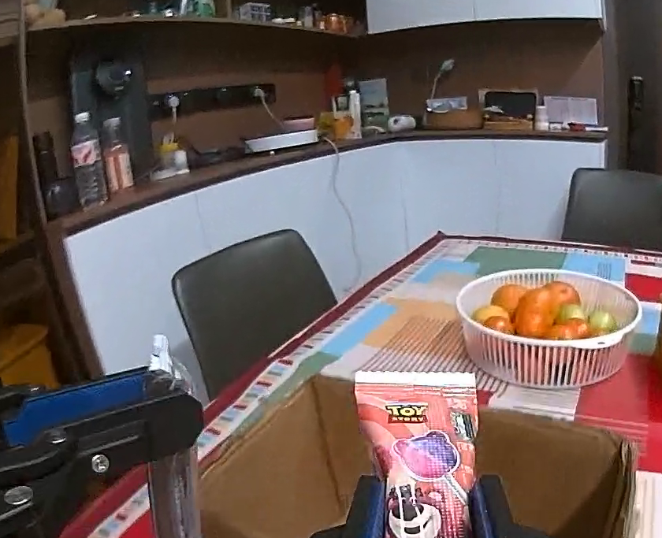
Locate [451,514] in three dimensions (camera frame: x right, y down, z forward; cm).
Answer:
(2.8, 5.8, 10.3)

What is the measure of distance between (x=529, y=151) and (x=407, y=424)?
1.95 m

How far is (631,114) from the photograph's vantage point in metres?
1.93

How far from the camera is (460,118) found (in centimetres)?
205.4

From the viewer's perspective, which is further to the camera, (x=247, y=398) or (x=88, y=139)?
(x=88, y=139)

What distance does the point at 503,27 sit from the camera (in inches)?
76.35

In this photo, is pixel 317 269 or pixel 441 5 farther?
pixel 441 5

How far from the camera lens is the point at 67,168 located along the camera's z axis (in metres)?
1.29

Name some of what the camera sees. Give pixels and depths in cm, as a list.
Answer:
- pink Toy Story lollipop packet (426, 526): 10.0 cm
- box (280, 487): 32.4 cm

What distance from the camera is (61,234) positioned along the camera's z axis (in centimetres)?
92.9

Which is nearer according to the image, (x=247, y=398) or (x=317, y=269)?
(x=247, y=398)

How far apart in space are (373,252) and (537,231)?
27.34 inches

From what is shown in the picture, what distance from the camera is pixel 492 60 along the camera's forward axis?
2.05 metres

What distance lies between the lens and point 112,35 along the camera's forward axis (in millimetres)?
1248

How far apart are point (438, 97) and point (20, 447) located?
7.837ft

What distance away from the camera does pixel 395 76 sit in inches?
91.63

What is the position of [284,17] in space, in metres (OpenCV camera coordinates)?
(-0.253, -1.130, 1.975)

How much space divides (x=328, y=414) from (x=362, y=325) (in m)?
0.42
